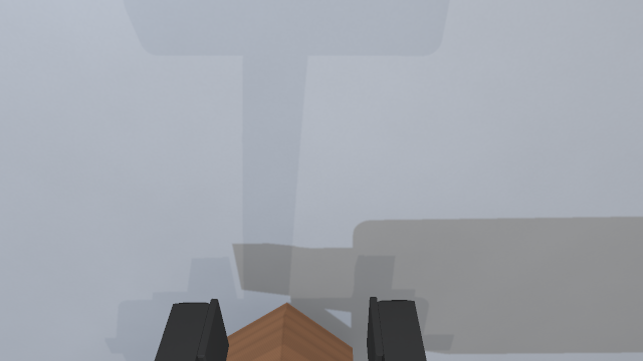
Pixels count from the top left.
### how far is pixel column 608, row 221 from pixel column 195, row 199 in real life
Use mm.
Approx. 127 millimetres

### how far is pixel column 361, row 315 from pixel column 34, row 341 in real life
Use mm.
Approx. 130 millimetres

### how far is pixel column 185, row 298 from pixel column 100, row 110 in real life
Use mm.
Approx. 76 millimetres

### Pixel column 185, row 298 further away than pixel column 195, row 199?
Yes

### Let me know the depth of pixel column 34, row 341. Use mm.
Approx. 178 millimetres

